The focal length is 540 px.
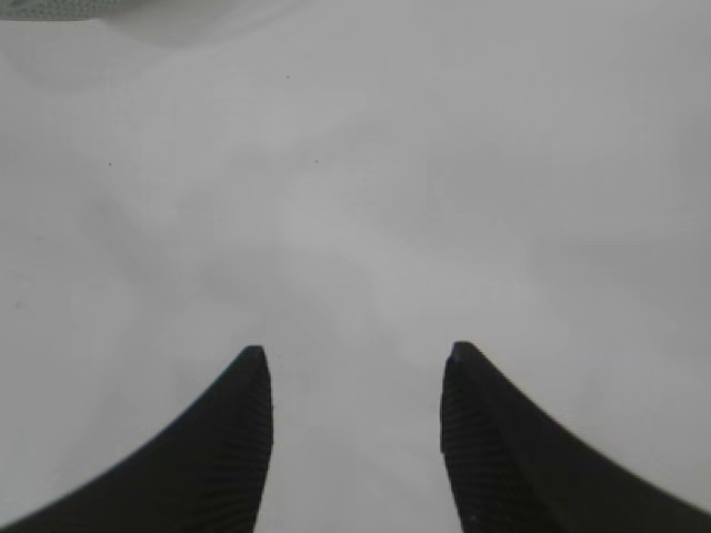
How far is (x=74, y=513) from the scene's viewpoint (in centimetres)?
6.2

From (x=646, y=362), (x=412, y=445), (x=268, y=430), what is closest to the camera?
(x=268, y=430)

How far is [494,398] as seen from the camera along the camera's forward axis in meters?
0.092

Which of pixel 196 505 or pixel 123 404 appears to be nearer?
pixel 196 505

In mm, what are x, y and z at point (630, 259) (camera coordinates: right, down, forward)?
(134, 6, 270)

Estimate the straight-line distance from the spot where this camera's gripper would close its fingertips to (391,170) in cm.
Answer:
17.2

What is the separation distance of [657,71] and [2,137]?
34.3cm

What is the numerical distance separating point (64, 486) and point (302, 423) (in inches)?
6.84

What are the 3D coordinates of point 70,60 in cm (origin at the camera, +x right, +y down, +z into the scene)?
(-15.4, -10.0, 29.5)

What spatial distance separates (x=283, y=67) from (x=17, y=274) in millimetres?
206

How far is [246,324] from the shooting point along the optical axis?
1.025 ft

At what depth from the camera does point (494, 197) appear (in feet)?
0.899

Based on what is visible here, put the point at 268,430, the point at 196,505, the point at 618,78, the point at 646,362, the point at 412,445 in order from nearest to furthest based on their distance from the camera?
the point at 196,505 → the point at 268,430 → the point at 618,78 → the point at 646,362 → the point at 412,445

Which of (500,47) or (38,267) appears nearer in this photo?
(500,47)

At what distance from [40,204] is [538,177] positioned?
276mm

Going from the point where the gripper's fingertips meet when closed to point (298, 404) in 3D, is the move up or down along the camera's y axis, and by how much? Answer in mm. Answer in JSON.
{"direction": "down", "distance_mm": 67}

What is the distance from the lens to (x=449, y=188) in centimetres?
27.7

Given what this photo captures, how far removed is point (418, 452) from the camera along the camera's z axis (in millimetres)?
313

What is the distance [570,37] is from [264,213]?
0.568 ft

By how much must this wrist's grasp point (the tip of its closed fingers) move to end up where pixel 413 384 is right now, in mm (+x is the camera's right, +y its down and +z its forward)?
(32, 52, 183)

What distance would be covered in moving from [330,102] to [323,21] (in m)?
0.038

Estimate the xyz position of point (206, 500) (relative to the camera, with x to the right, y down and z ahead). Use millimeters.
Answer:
(-20, 33, 72)

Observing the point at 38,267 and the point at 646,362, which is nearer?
the point at 646,362

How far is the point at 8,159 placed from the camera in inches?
12.36

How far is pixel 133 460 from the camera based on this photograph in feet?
0.248

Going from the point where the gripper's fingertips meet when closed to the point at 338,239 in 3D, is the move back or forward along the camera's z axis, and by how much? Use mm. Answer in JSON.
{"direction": "forward", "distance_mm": 171}

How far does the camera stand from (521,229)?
275 millimetres
